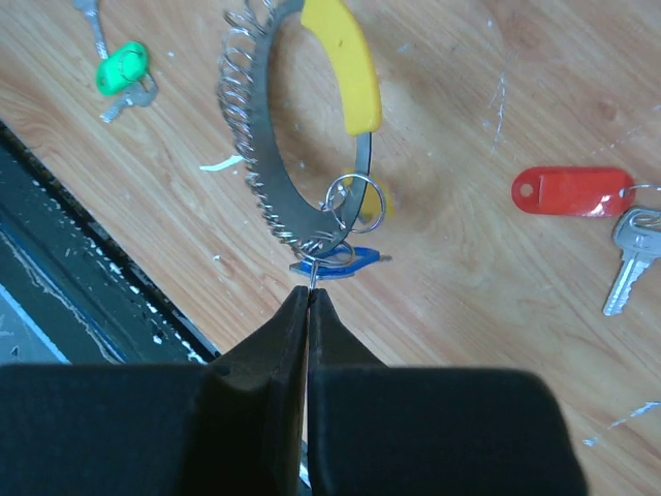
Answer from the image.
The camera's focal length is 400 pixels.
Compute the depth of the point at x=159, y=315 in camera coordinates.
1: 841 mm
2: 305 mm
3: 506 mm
2
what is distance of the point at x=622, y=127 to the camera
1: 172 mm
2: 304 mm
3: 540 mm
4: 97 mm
1
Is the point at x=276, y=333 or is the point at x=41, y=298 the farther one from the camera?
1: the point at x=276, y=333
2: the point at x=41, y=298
2
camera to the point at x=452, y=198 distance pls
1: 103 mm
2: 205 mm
2
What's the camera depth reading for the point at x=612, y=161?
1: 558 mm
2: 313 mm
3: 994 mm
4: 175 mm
4
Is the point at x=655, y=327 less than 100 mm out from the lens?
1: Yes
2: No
2
